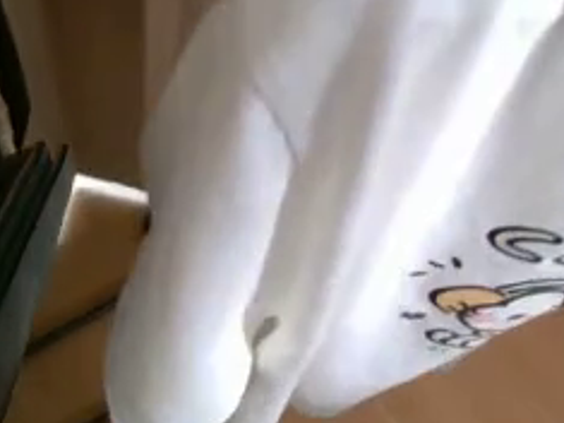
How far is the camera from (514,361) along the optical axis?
147.5 cm

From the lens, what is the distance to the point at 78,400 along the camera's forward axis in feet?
4.268

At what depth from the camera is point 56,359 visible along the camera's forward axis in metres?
1.324

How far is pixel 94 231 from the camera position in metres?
1.403

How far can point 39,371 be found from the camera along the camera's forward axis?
1.301 meters

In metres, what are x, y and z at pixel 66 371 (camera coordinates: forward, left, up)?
(1.318, 0.360, -0.266)

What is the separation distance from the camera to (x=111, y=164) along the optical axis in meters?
1.324

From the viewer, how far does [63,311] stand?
134.4 cm

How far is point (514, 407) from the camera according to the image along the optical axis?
4.705 feet

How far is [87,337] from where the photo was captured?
1.341 metres
